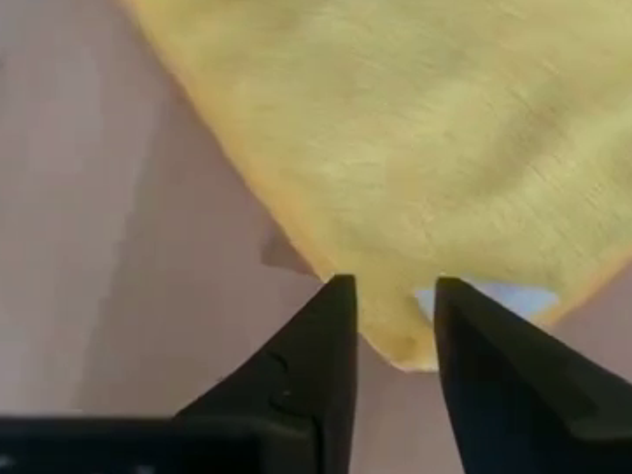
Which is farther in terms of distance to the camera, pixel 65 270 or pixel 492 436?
pixel 65 270

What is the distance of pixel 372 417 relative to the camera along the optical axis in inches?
6.93

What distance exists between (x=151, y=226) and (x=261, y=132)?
0.052 metres

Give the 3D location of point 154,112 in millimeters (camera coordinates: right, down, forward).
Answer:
(-54, -42, 193)

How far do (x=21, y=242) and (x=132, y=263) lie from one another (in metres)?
0.038

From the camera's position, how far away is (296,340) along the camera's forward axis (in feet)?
0.268

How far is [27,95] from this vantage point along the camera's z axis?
19.6 centimetres

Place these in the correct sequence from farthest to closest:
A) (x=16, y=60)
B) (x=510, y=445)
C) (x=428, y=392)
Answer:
(x=16, y=60) → (x=428, y=392) → (x=510, y=445)

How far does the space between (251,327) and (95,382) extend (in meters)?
0.052

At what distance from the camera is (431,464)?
0.173m

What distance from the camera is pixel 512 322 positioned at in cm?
8.9

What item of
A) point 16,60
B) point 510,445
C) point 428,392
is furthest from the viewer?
point 16,60

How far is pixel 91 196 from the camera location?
19.0 centimetres

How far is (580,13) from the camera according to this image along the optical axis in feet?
0.543

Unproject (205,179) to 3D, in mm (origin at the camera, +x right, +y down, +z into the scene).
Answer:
(-36, -19, 189)

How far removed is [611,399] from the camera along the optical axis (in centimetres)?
6.5

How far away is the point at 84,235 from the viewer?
0.620ft

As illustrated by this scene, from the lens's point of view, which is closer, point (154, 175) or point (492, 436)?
point (492, 436)

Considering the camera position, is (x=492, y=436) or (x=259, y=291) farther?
(x=259, y=291)

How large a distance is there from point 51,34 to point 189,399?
133 mm

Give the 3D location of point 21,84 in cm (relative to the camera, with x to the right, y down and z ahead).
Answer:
(-10.0, -5.2, 19.7)

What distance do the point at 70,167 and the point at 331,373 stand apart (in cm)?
14.9

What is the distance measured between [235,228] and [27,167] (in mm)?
74
